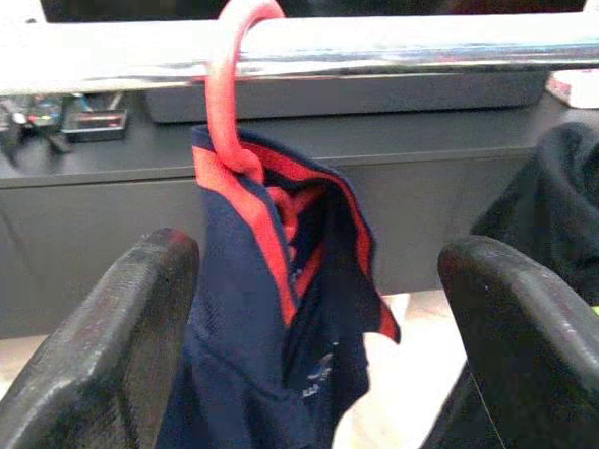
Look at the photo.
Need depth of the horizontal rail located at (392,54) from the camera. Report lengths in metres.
0.139 metres

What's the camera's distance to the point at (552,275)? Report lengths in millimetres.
74 millimetres

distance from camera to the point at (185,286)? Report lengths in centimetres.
8.7 centimetres

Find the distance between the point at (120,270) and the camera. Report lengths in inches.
2.8 inches

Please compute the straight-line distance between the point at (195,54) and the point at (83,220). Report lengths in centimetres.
61.6 centimetres

